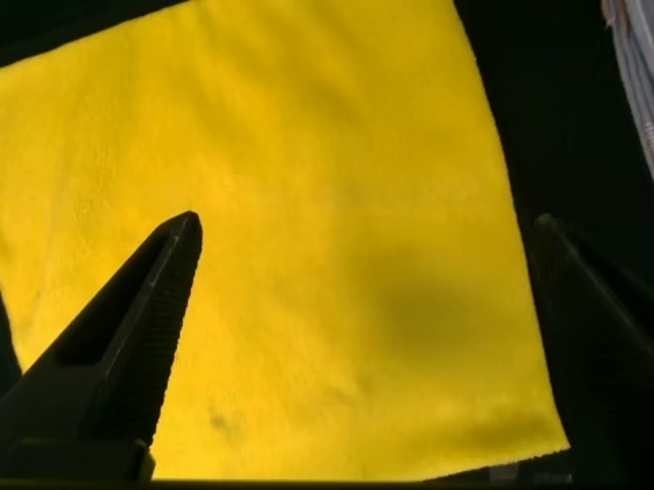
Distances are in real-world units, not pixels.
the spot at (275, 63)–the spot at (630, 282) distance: 18.5 cm
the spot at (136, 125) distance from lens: 22.7 cm
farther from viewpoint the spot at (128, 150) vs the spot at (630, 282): the spot at (128, 150)
